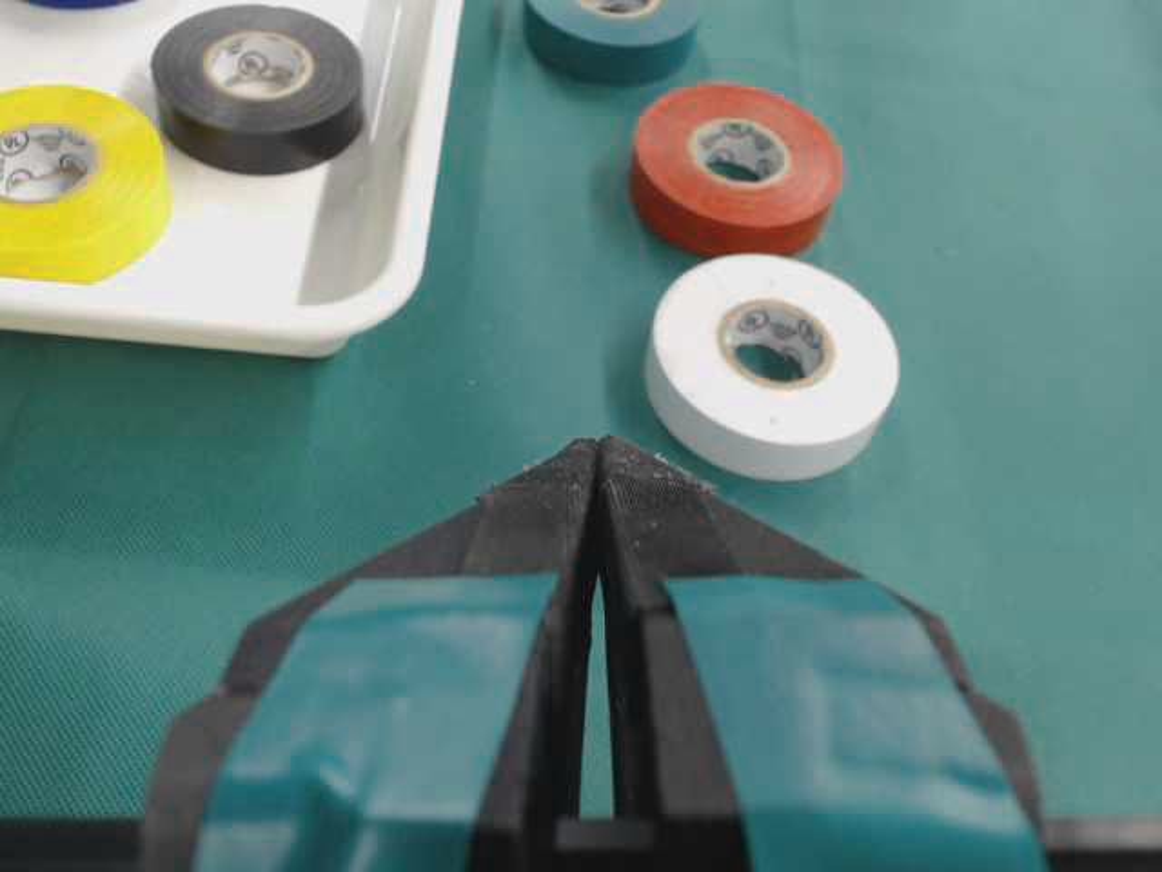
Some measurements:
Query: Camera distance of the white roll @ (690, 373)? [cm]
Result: about 26.5 centimeters
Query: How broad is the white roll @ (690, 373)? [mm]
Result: about 58 millimeters
